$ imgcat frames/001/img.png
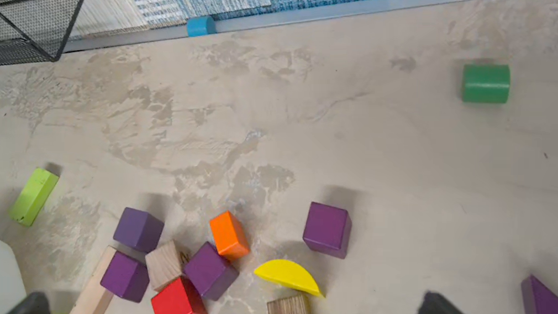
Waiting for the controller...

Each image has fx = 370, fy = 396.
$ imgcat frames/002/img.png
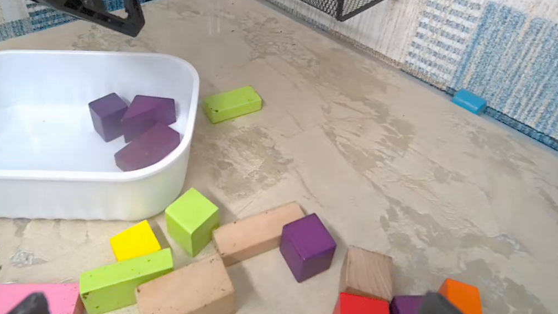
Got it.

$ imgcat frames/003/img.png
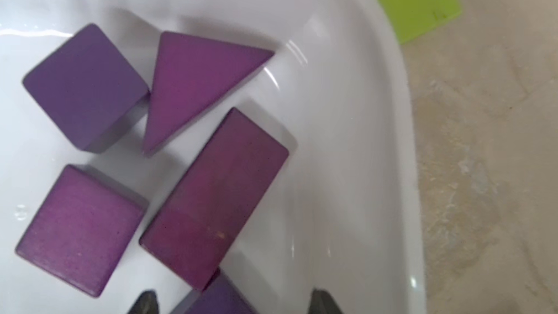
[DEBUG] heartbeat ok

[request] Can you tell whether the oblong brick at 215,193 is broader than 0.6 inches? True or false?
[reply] true
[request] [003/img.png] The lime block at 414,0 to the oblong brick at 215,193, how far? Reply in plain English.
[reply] roughly 4.7 inches
